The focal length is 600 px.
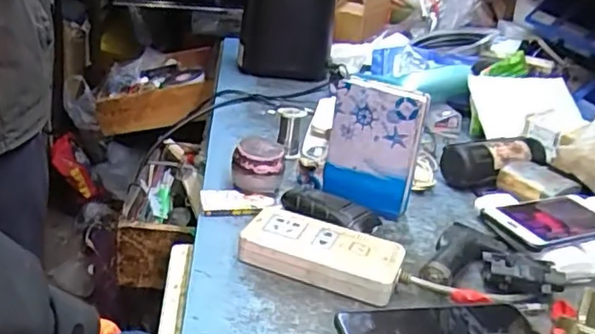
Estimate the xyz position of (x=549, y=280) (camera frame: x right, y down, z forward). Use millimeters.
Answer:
(230, 104, 565)

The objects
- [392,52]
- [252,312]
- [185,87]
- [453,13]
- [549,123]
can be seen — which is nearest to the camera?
[252,312]

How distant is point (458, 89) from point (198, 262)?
621 mm

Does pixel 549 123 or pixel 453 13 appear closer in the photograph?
pixel 549 123

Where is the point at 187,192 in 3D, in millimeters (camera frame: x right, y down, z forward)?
(-155, 37, 831)

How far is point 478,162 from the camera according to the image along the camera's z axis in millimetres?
784

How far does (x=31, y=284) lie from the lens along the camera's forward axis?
297 mm

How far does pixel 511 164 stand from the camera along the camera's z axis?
78.7 centimetres

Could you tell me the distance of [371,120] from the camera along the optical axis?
66.7 cm

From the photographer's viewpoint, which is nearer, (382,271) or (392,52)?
(382,271)

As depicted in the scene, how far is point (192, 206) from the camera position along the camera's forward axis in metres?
0.821

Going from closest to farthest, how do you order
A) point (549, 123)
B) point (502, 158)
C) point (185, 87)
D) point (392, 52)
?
point (502, 158) → point (549, 123) → point (392, 52) → point (185, 87)

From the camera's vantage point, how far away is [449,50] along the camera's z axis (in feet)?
3.709

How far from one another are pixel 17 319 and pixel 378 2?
1.272m

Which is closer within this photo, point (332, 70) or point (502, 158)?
point (502, 158)

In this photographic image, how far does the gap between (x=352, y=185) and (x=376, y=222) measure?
0.084 m

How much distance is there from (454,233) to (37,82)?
0.725 m

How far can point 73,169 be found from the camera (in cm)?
209.6

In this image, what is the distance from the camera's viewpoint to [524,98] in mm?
1006

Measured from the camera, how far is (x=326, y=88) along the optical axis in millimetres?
1165

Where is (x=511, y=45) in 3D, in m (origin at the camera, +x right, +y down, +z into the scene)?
(0.432, -0.247, 1.246)

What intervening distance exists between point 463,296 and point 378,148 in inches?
7.72

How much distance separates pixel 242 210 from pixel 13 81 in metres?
0.506
